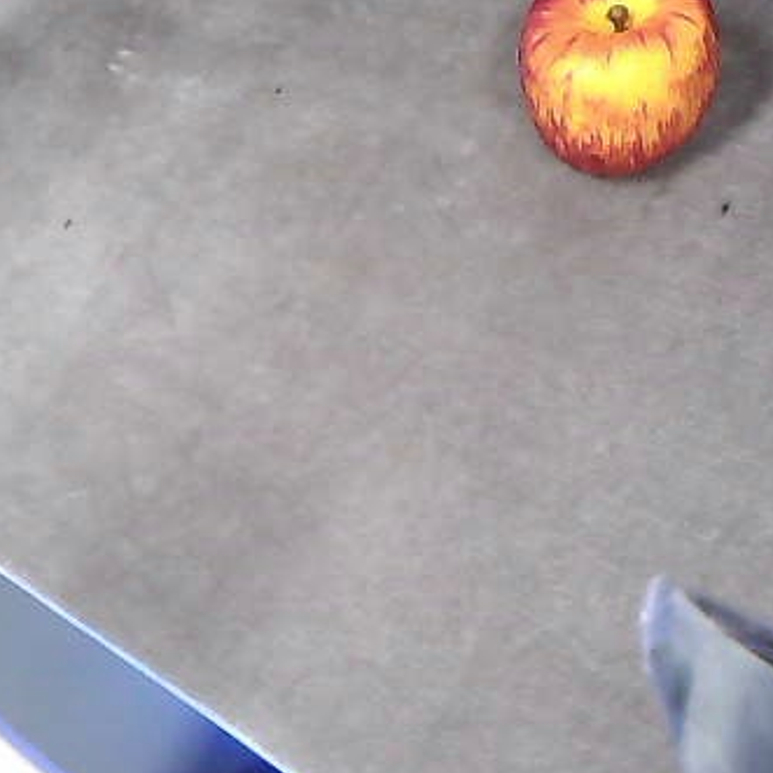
[request] Would moving the gripper 100 millimetres in its pointing direction leave it still before the apple near (617, 50)?
[reply] Yep
[request] Sideways adjustment for the apple near (617, 50) in mm?
[reply] Right 111 millimetres
